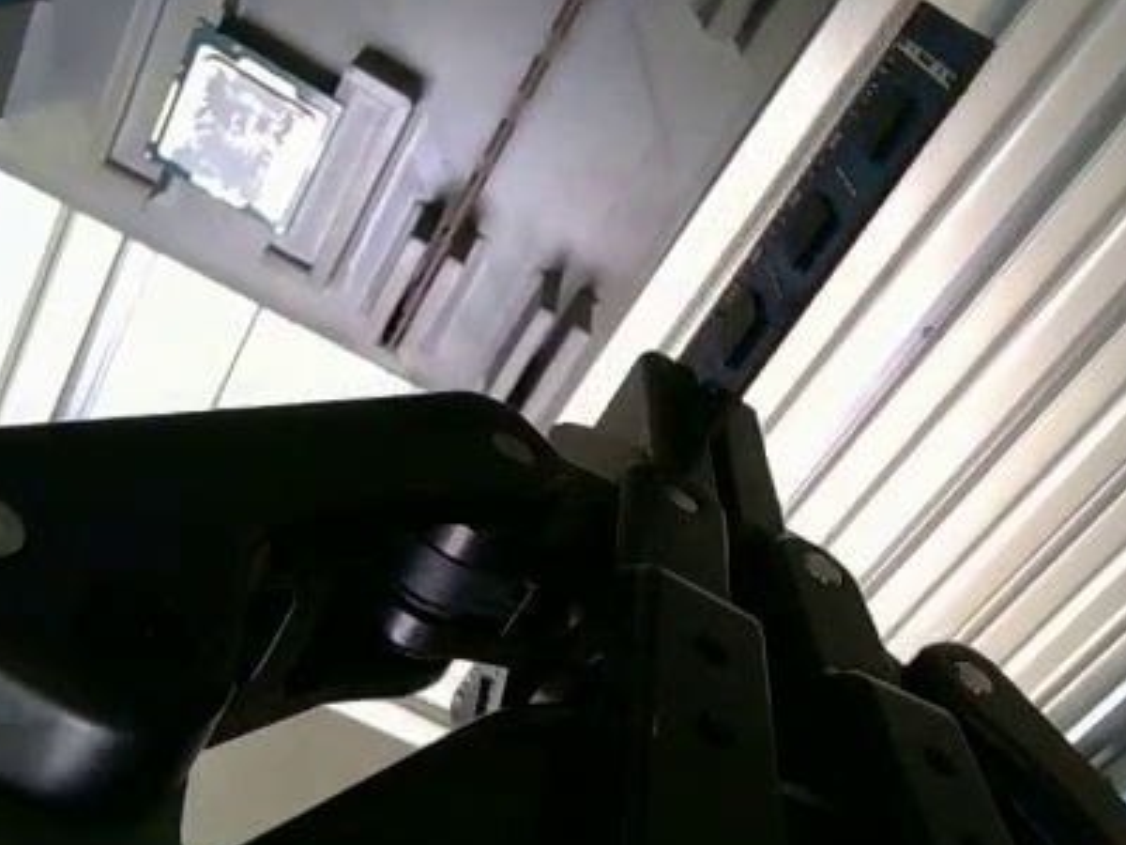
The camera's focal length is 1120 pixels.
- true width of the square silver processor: 38 mm
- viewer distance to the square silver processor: 266 mm
